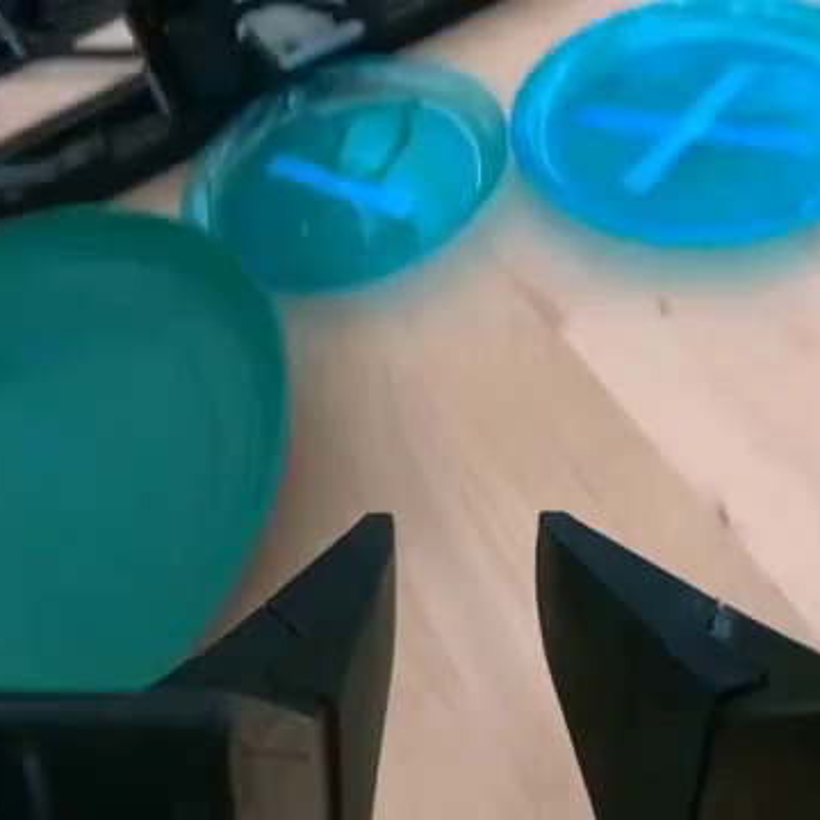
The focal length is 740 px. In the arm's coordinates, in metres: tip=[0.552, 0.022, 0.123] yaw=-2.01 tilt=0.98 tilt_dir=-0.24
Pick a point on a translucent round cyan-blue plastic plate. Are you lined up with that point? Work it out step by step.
Translucent round cyan-blue plastic plate: at (718, 112)
Spot straight below the gripper: (550, 716)
Gap right in the picture: about 0.097 m
Gap up in the picture: about 0.235 m
Picture right, in the arm's axes = (cos(yaw), sin(yaw)) = (cos(-2.01), sin(-2.01)) = (-0.425, -0.905)
Picture up, in the arm's axes = (-sin(yaw), cos(yaw)) = (0.905, -0.425)
Move = gap right * picture right + gap up * picture up = 0.097 * (-0.425, -0.905) + 0.235 * (0.905, -0.425) = (0.171, -0.188) m
New position = tip + move = (0.552, 0.022) + (0.171, -0.188) = (0.723, -0.166) m
Distance to move = sqrt(0.171^2 + (-0.188)^2) = 0.254 m
Lined up (within 0.02 m)? 0.254 >= 0.02, so no
